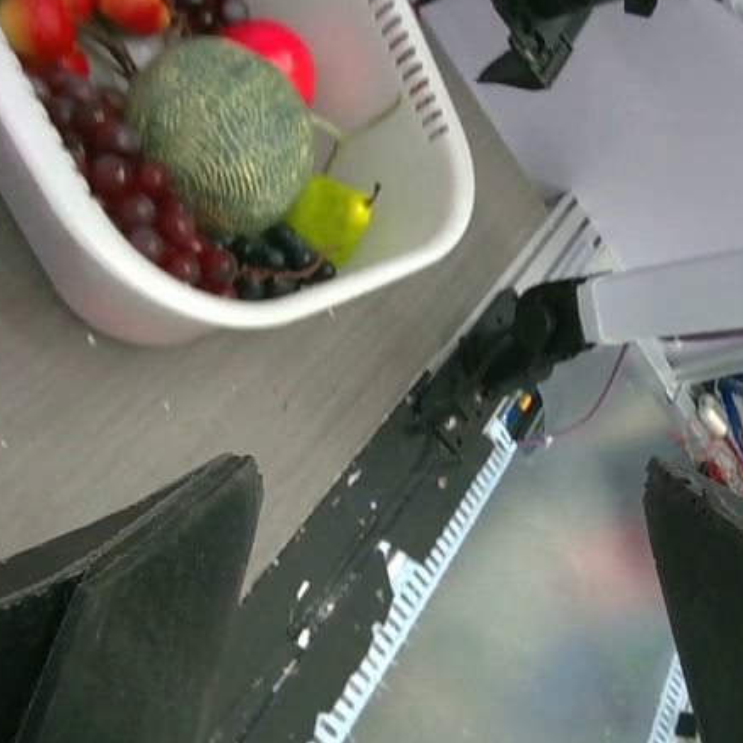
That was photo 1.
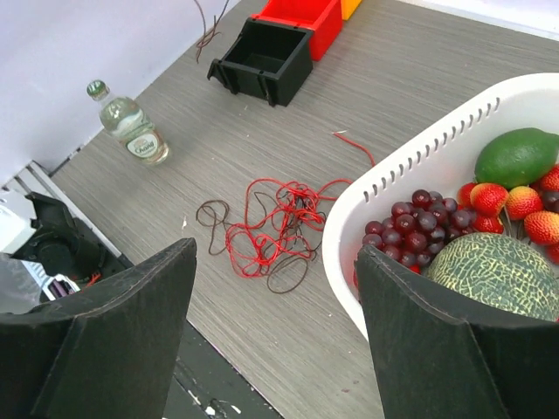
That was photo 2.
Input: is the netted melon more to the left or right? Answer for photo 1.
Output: left
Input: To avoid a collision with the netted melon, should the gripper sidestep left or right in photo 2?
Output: left
